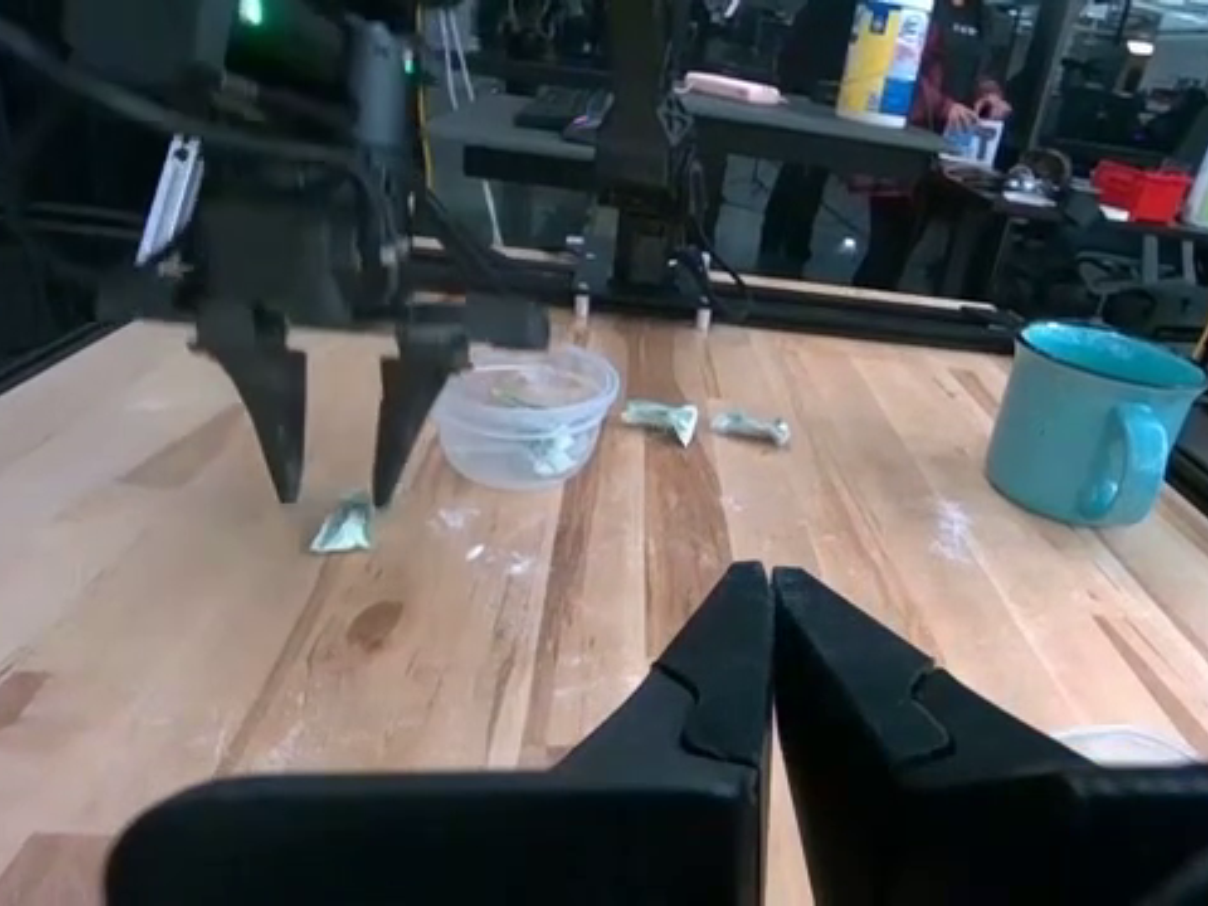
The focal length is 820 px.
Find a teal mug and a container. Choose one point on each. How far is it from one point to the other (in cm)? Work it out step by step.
Teal mug: at (1103, 391), depth ≈ 44.4 cm
Container: at (884, 74), depth ≈ 124.9 cm
Difference across the image ≈ 55.5 cm
Depth difference = 124.9 − 44.4 = 80.5 cm
Total distance = √(difference across the image² + depth difference²) = √(55.5² + 80.5²) = 97.8 cm
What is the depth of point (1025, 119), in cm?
292.6
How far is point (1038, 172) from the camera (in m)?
2.635
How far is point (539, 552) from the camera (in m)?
0.391
